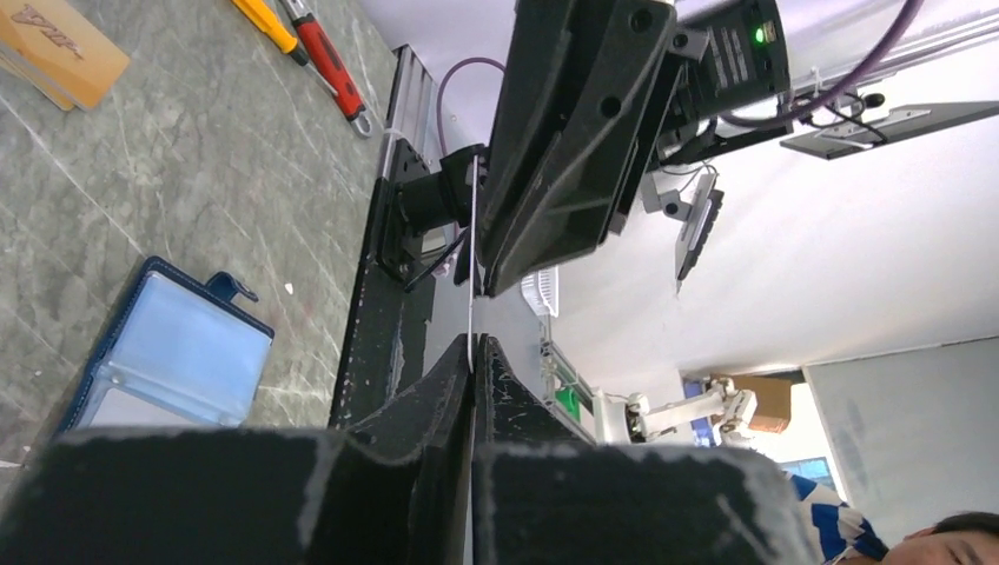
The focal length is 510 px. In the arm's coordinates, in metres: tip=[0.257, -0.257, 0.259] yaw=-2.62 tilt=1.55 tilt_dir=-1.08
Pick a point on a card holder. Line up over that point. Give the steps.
Card holder: at (174, 364)
Going straight down, the gripper lands at: (32, 463)
Error right in the image ≈ 0.039 m
Error up in the image ≈ 0.070 m
Image right, in the arm's axes = (cos(yaw), sin(yaw)) = (cos(-2.62), sin(-2.62)) = (-0.867, -0.498)
Image up, in the arm's axes = (-sin(yaw), cos(yaw)) = (0.498, -0.867)
Move = error right × image right + error up × image up = 0.039 × (-0.867, -0.498) + 0.070 × (0.498, -0.867) = (0.001, -0.080) m
New position = tip + move = (0.257, -0.257) + (0.001, -0.080) = (0.258, -0.337) m
Distance to move = √(0.001² + (-0.080)²) = 0.080 m
Lined up to begin with (within 0.02 m)? 0.080 ≥ 0.02, so no
